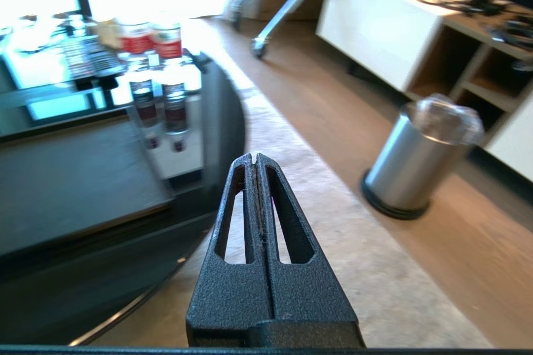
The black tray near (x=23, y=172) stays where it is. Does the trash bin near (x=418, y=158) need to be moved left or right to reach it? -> left
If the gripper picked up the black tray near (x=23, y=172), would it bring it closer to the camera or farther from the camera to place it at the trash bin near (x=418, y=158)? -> farther
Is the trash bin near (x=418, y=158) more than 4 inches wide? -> yep
